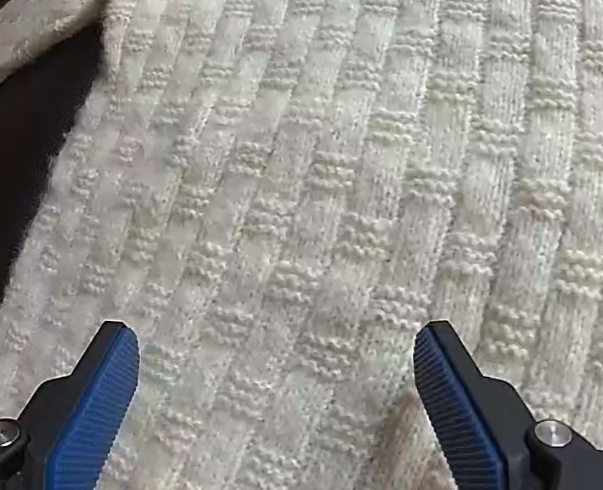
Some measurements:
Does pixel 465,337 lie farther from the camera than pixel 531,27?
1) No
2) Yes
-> 1)
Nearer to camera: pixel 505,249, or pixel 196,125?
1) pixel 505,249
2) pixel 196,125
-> 1)
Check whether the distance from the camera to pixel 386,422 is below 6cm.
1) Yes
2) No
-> 2)
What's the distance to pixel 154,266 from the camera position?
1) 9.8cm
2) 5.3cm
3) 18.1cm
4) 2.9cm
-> 3)
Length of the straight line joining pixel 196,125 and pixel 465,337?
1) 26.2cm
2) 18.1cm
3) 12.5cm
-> 3)
